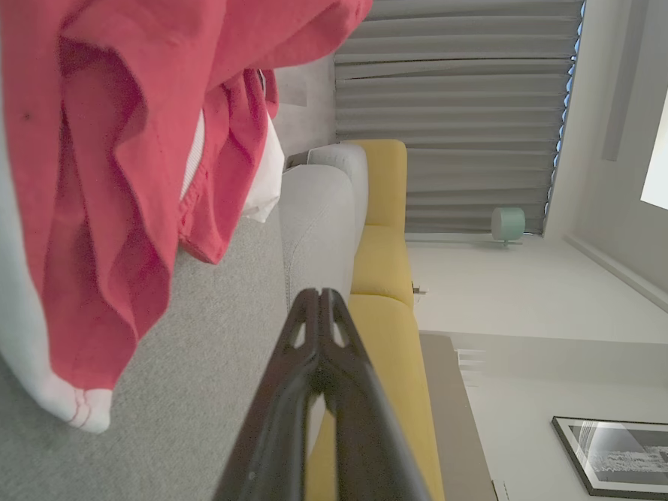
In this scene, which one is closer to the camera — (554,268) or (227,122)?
(227,122)

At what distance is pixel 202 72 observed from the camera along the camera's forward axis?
99mm

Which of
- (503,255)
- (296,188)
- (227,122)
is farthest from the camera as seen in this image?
(503,255)

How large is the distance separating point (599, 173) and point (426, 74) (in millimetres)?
1752

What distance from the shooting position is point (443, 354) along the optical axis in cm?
186.7

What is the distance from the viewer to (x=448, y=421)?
1.436 m

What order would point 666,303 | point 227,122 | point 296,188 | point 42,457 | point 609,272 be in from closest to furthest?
1. point 42,457
2. point 227,122
3. point 296,188
4. point 666,303
5. point 609,272

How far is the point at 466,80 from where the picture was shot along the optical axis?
3.402 meters

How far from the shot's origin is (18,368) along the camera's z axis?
3.85 inches

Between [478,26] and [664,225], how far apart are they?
2.145m

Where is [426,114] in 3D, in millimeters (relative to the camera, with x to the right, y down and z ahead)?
(858, -1267, 3538)

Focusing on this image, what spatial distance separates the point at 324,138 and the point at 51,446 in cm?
299.2

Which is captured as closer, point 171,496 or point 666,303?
point 171,496

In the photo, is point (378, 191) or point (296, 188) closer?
point (296, 188)

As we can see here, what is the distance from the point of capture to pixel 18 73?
0.073 meters

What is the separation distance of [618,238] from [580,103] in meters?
1.225

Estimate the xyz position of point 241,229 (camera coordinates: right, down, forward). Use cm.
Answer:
(-7.1, -1.6, 28.0)

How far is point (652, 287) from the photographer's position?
2.522 m

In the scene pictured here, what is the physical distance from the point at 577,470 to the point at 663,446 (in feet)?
1.487

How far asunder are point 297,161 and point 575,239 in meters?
2.998

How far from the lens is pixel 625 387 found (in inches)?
79.33

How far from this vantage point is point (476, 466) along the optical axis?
123.7 centimetres

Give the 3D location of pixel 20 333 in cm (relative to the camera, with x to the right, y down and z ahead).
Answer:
(-8.4, 2.2, 9.2)
